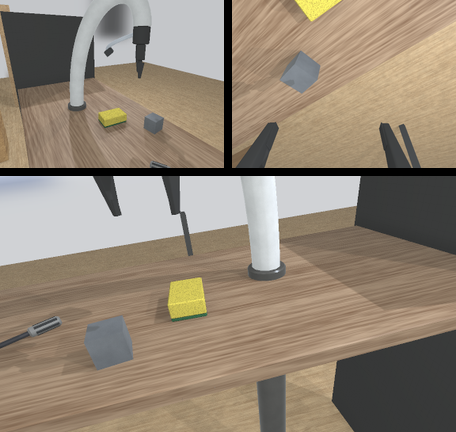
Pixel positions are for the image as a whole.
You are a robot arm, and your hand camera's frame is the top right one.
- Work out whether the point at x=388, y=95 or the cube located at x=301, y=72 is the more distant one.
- The point at x=388, y=95.
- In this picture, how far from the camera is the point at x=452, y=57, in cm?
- 134.9cm.
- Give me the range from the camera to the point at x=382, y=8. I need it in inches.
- 9.9in.
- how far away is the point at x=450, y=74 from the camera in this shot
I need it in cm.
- 147.6cm.
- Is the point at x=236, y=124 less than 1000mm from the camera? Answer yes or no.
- Yes.
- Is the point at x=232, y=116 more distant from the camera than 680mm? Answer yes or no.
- No.
